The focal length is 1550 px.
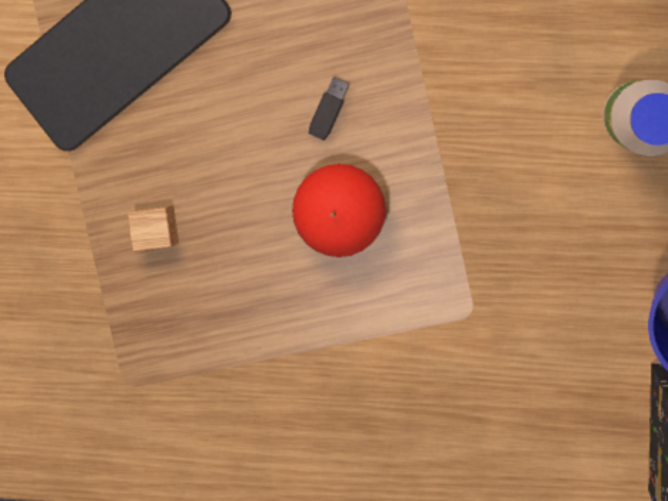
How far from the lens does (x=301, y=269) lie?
42.03 inches

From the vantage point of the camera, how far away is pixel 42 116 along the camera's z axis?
3.506ft

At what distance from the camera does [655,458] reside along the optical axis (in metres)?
1.004

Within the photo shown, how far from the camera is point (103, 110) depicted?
1063mm

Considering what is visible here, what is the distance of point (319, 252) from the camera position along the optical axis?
3.377ft

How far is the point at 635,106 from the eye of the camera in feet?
2.914

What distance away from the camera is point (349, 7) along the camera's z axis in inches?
41.16

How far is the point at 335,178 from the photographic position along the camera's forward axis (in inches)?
39.70
